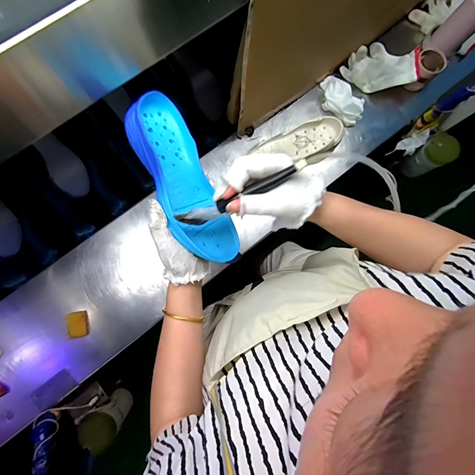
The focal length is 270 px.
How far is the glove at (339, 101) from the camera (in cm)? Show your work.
Edge pixels: (319, 84), (361, 116)
Real span ~ 12.9 cm
Span in pixels = sqrt((361 - 319)**2 + (116 - 84)**2) = 53 px
Depth = focal length * real span / span in pixels = 270 * 12.9 / 53 = 65.7 cm
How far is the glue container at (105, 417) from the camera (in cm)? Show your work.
Edge pixels: (132, 396), (81, 447)
Real span ~ 17.0 cm
Span in pixels = sqrt((132 - 81)**2 + (447 - 396)**2) = 72 px
Depth = focal length * real span / span in pixels = 270 * 17.0 / 72 = 63.8 cm
